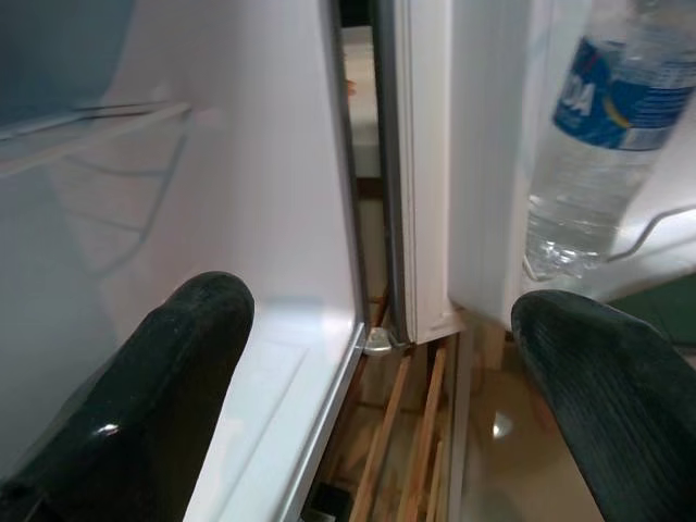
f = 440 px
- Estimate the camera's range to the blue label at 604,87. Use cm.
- It's about 26.1 centimetres away.
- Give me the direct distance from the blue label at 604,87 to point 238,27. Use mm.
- 221 millimetres
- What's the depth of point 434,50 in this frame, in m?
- Depth: 0.252 metres.
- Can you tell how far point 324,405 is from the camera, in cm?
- Point 324,405 sits about 30.7 centimetres away.
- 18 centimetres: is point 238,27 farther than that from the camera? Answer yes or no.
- Yes.
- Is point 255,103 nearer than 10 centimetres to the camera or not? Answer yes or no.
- No.
